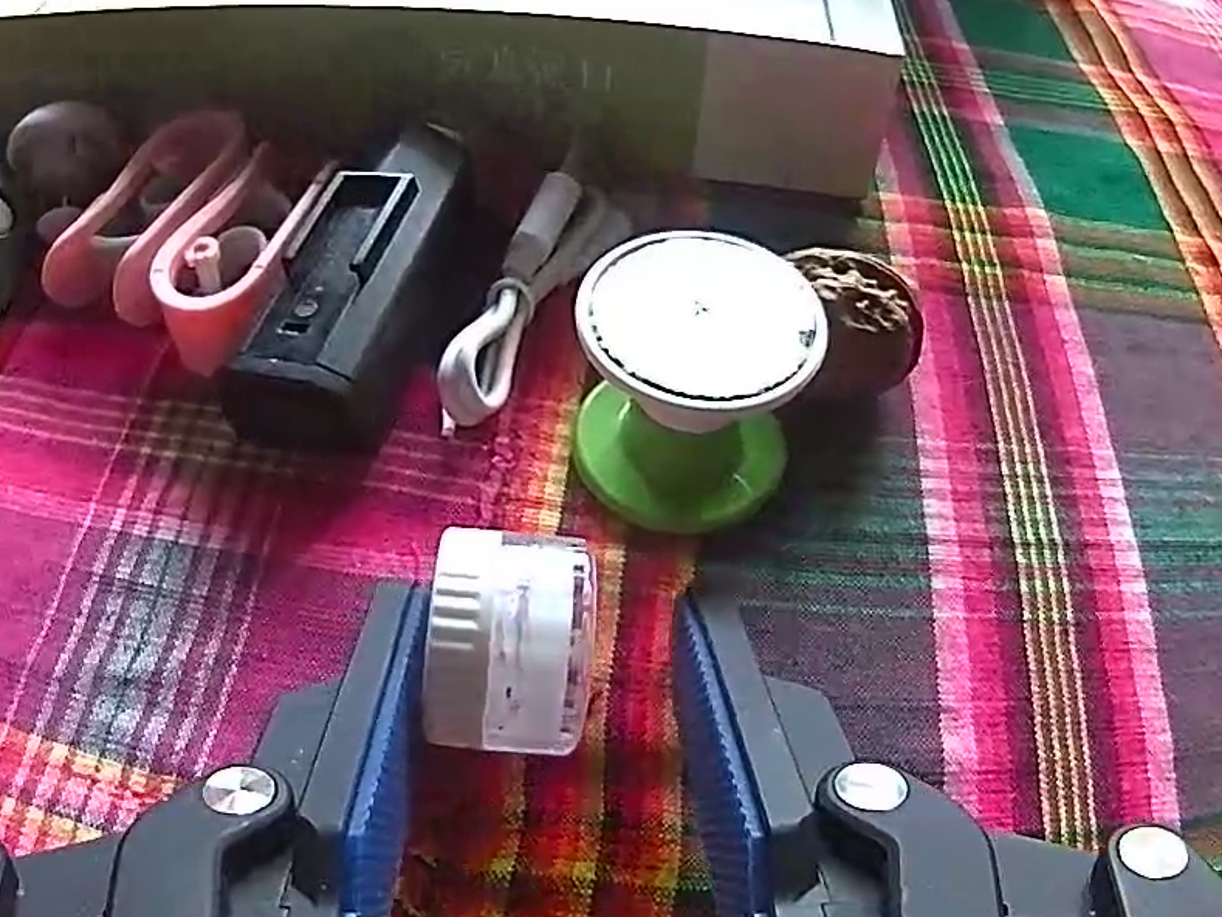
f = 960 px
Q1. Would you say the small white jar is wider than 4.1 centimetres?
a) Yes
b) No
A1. b)

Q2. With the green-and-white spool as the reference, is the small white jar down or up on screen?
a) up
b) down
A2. b)

